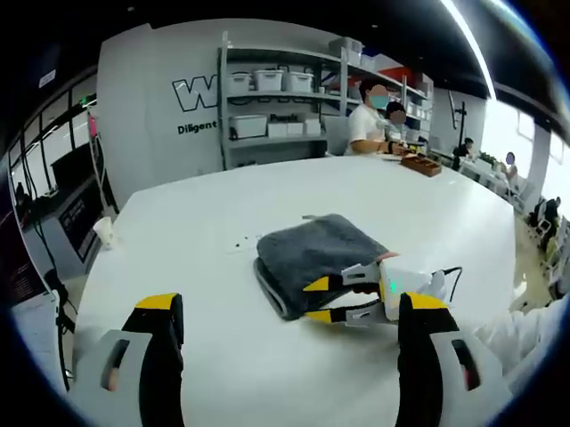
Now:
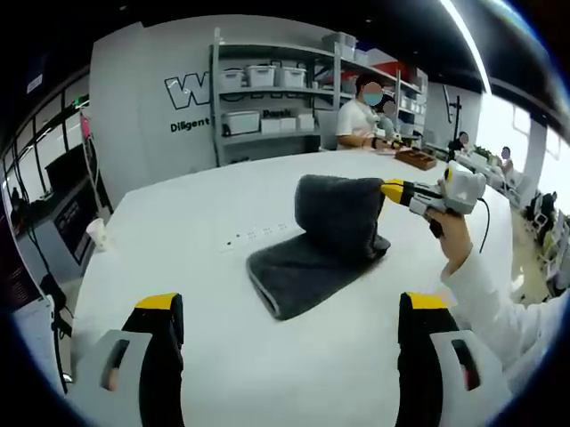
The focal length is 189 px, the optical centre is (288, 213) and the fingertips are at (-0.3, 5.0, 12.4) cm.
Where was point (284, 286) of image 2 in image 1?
[291, 287]
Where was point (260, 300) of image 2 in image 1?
[267, 300]
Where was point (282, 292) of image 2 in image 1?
[290, 293]
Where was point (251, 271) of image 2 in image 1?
[259, 273]
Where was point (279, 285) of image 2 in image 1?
[286, 286]
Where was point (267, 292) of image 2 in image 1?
[275, 293]
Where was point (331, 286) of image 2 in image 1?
[337, 288]
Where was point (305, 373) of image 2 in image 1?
[309, 373]
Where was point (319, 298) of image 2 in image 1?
[325, 299]
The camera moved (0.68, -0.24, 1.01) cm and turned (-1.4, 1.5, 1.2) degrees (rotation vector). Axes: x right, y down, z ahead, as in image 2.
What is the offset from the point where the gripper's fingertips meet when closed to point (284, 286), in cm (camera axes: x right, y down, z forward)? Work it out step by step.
In image 1: (291, 287)
Lens distortion: small
Corrected for the turn = (291, 287) rotated by (1.4, -1.5, -1.2) degrees = (288, 282)
Shift in x = 288 - 284 = 4 px, too small to triangulate
Depth ≈ 31.9 cm
Right of the camera ≈ -0.8 cm
Down from the camera ≈ 13.0 cm
Offset = (right, down, depth) - fingertips = (-0.8, 13.0, 31.9) - (-0.3, 5.0, 12.4) = (-0.5, 8.0, 19.5) cm
If I closed now, would that point be between the fingertips? no
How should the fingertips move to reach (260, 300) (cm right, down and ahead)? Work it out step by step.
In image 1: (267, 300)
Lens distortion: small
Corrected for the turn = (267, 300) rotated by (1.4, -1.5, -1.2) degrees = (264, 295)
Shift in y = 295 - 300 = -5 px, too small to triangulate
Depth ≈ 30.6 cm
Right of the camera ≈ -5.0 cm
Down from the camera ≈ 15.3 cm
Offset = (right, down, depth) - fingertips = (-5.0, 15.3, 30.6) - (-0.3, 5.0, 12.4) = (-4.7, 10.3, 18.2) cm
If I closed now, would that point be between the fingertips? no
